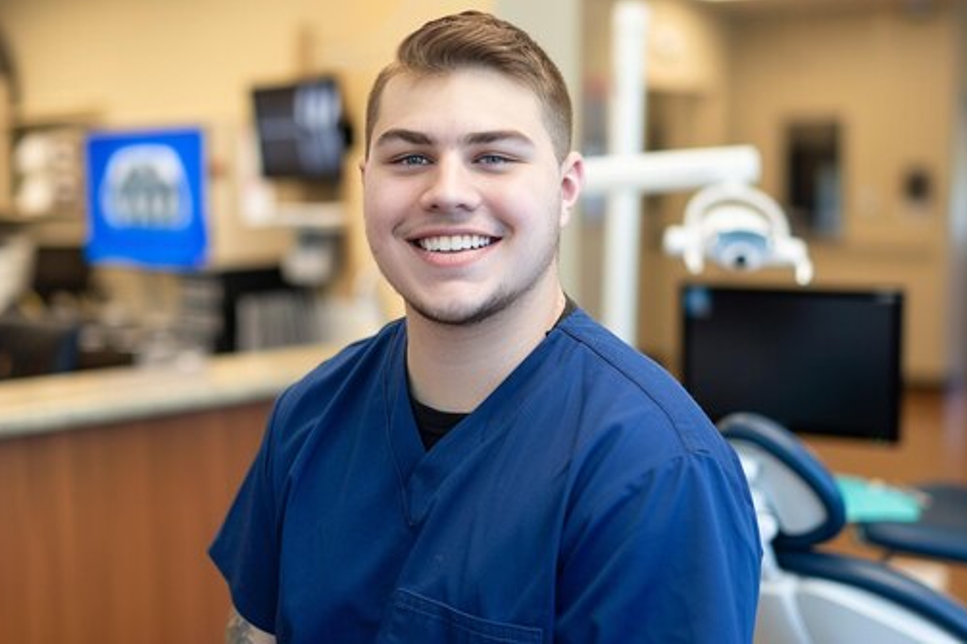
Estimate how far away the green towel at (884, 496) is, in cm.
243.6
